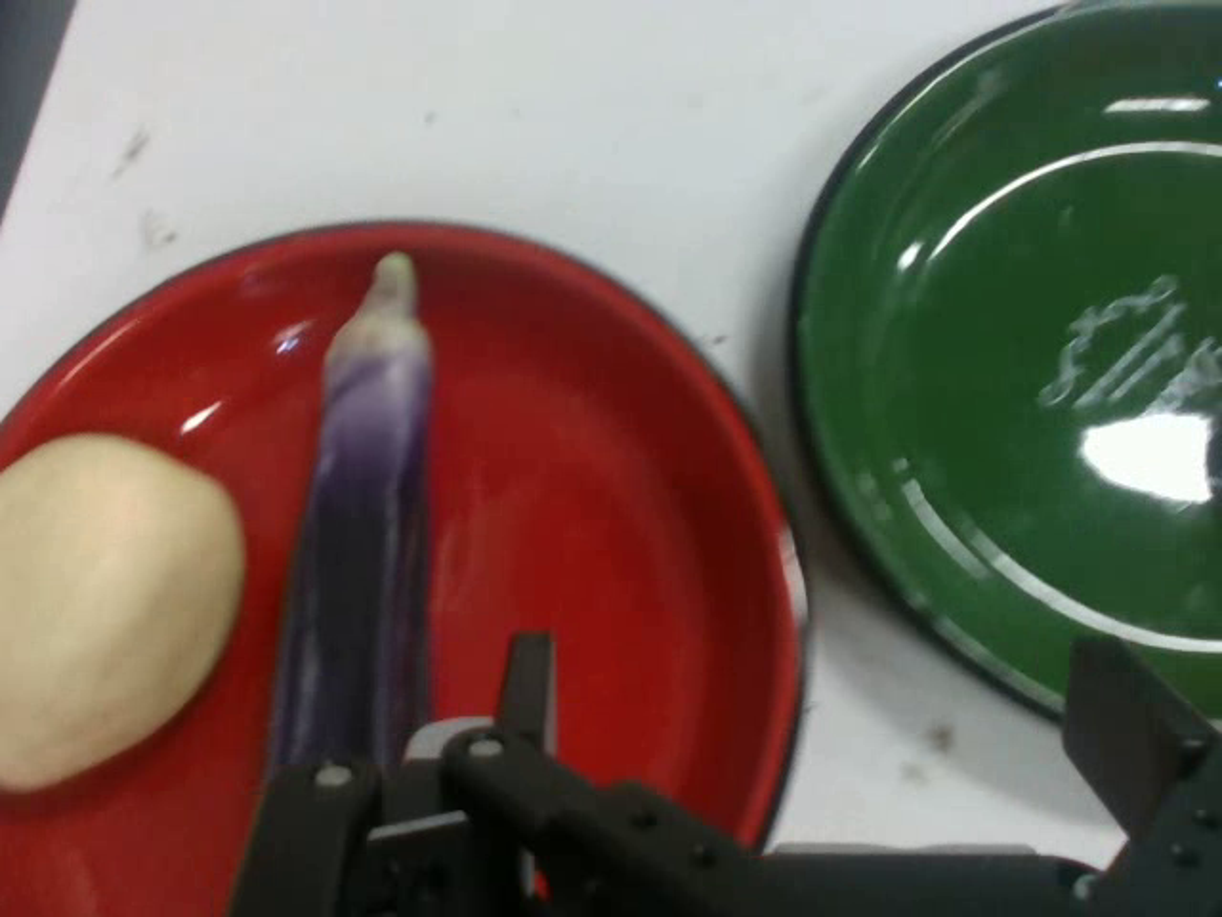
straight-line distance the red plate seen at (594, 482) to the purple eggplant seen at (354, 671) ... 8.6 centimetres
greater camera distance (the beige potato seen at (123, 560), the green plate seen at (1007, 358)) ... the green plate
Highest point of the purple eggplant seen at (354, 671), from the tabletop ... 3.7 centimetres
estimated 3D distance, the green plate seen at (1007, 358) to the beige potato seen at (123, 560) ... 24.3 centimetres
